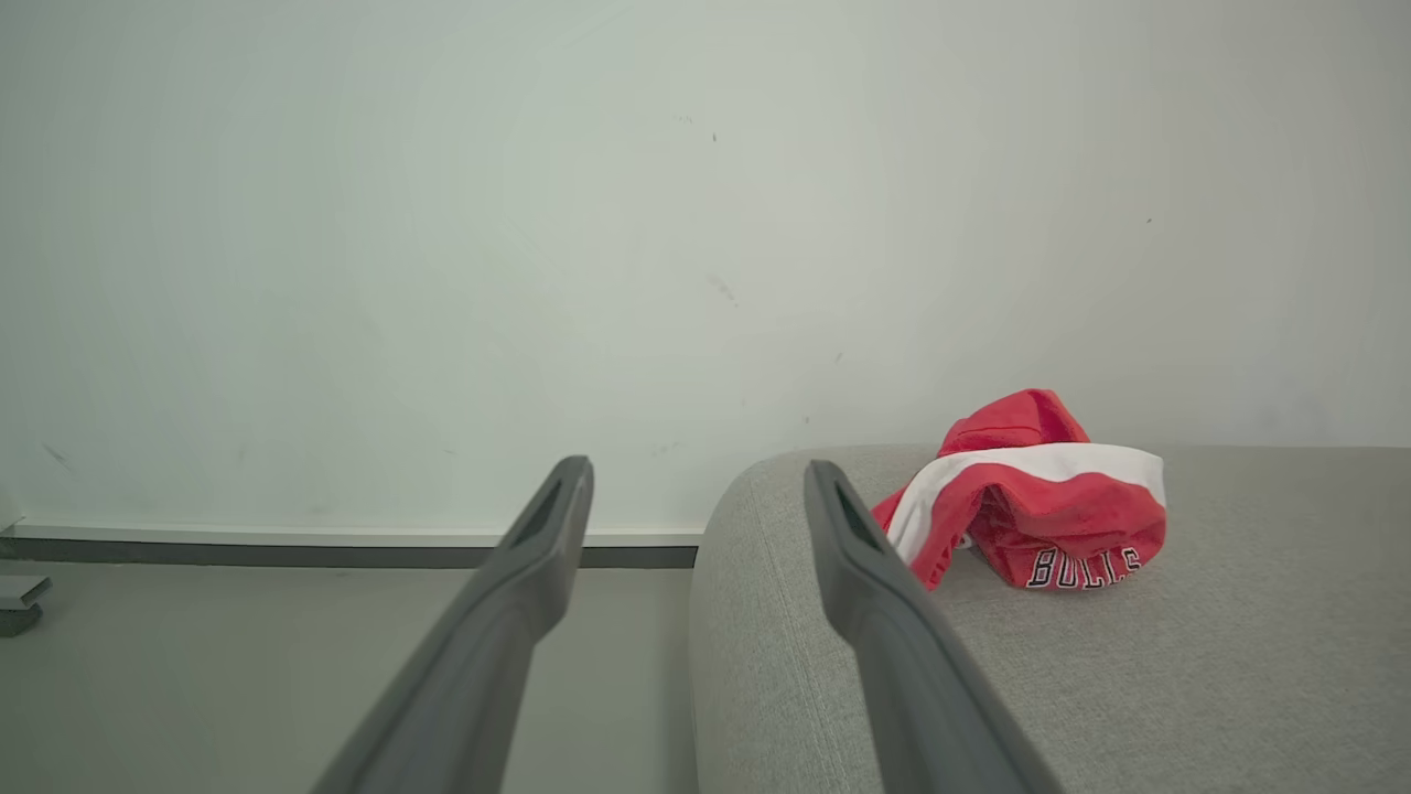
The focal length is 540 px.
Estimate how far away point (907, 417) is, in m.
0.765
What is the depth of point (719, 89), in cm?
57.0
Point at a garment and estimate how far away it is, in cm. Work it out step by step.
Location: (1055, 497)
Opposite edges: (902, 490), (1163, 488)
Size in the image = sqrt((1163 - 902)^2 + (490 - 488)^2) = 261 px
Actual size ≈ 14.3 cm
Distance from the camera = focal length * actual size / size in the image = 540 * 14.3 / 261 = 29.6 cm
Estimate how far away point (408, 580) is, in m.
0.794
